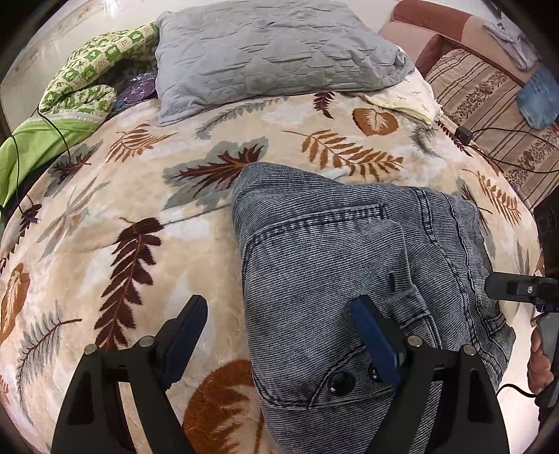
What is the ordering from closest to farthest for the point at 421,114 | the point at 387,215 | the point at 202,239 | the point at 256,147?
the point at 387,215 → the point at 202,239 → the point at 256,147 → the point at 421,114

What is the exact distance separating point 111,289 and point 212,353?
0.114 meters

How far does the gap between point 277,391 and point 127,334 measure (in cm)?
12.7

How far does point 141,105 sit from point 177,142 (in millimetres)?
264

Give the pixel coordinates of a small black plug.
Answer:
(464,134)

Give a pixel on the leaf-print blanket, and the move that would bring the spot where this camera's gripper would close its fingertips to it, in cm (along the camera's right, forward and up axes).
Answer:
(140, 244), offset (-13.5, 4.9, 3.1)

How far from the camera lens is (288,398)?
0.091 metres

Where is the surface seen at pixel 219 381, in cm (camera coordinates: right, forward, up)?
(-4.0, 12.0, -9.7)

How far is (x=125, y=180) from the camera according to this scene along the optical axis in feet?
0.781

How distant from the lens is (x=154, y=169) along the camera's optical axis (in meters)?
0.250

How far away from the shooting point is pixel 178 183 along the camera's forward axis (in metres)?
0.233

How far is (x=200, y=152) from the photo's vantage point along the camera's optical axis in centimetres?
27.3

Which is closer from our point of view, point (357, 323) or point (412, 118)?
point (357, 323)

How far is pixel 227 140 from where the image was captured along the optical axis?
29.0 centimetres

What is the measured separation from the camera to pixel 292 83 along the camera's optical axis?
370mm

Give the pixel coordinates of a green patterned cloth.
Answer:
(87, 84)

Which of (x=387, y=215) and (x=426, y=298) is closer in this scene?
(x=426, y=298)

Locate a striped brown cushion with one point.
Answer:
[486, 101]

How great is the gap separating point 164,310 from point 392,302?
161mm

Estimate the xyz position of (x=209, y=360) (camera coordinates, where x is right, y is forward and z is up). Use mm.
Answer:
(-48, 128, -84)

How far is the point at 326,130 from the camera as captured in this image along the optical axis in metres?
0.316
